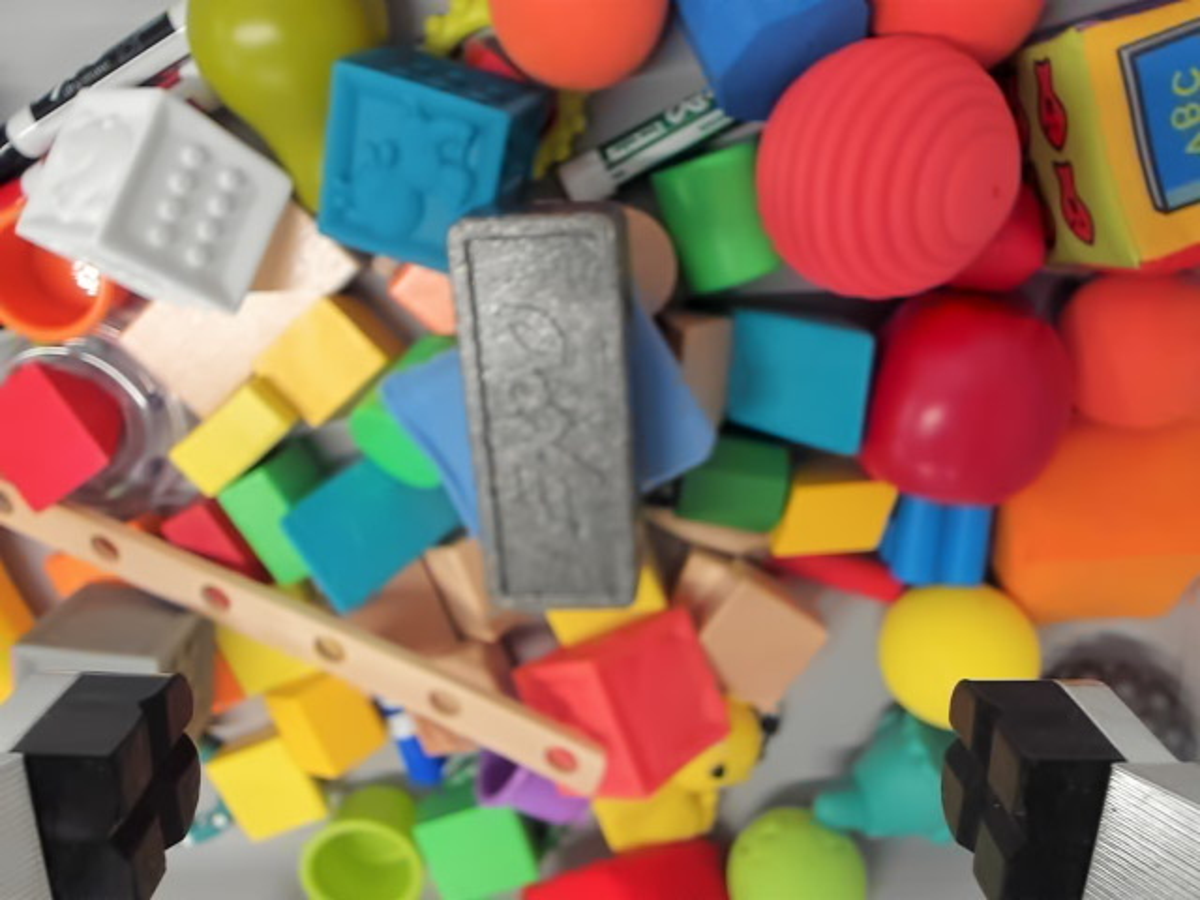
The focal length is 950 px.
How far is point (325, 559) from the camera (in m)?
0.357
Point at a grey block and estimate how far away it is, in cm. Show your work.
Pixel: (539, 276)
Edge pixels: (536, 213), (559, 606)
Size in the image = sqrt((559 - 536)^2 + (606 - 213)^2) = 394 px
Physical size: about 12.5 cm
Depth = focal length * physical size / size in the image = 950 * 12.5 / 394 = 30.1 cm
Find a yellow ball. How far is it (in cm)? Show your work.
Pixel: (944, 636)
Edge pixels: (888, 683), (1018, 608)
Size in the image = sqrt((1018 - 888)^2 + (683 - 608)^2) = 150 px
Physical size: about 6.0 cm
Depth = focal length * physical size / size in the image = 950 * 6.0 / 150 = 38.0 cm
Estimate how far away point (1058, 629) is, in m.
0.432
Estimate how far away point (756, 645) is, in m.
0.382
